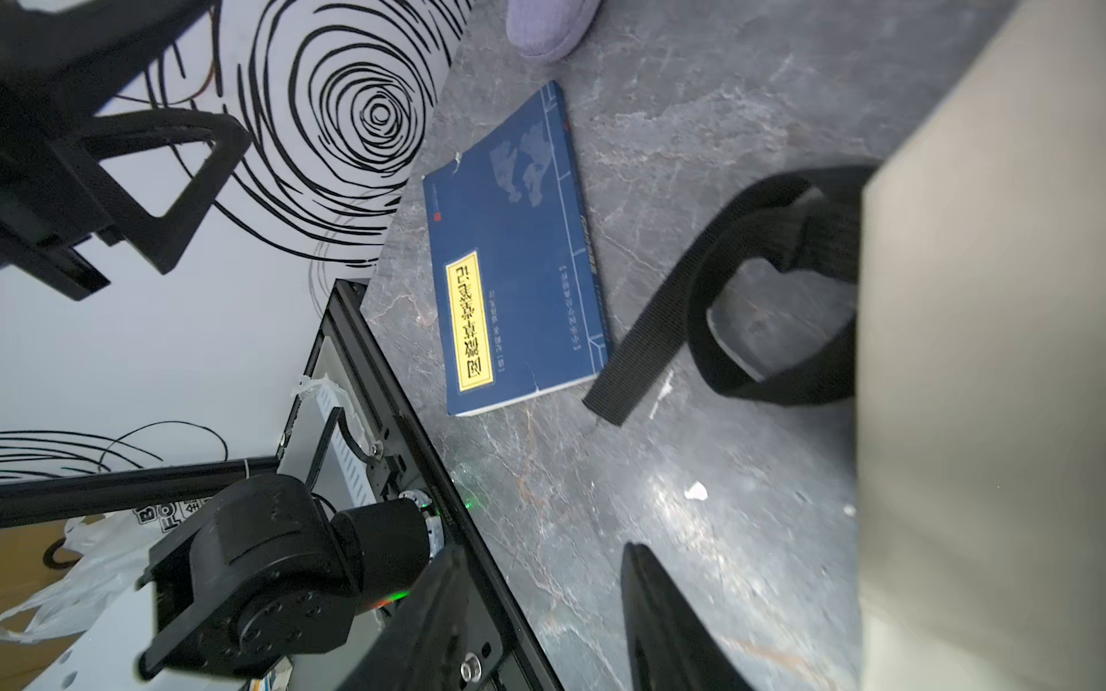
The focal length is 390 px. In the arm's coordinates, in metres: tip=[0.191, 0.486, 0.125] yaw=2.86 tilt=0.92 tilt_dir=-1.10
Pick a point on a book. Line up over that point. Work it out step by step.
Book: pixel (516, 281)
Where the gripper would land: (706, 495)
Error right in the picture ≈ -0.111 m
Error up in the picture ≈ 0.114 m
Picture right, in the arm's axes = (cos(yaw), sin(yaw)) = (cos(2.86), sin(2.86)) = (-0.961, 0.278)
Picture up, in the arm's axes = (-sin(yaw), cos(yaw)) = (-0.278, -0.961)
Move = error right × picture right + error up × picture up = -0.111 × (-0.961, 0.278) + 0.114 × (-0.278, -0.961) = (0.075, -0.140) m
Goal = tip + move = (0.191, 0.486) + (0.075, -0.140) = (0.266, 0.346) m
Length of the move = √(0.075² + (-0.140)²) = 0.159 m
Already lined up (within 0.02 m)? 0.159 ≥ 0.02, so no
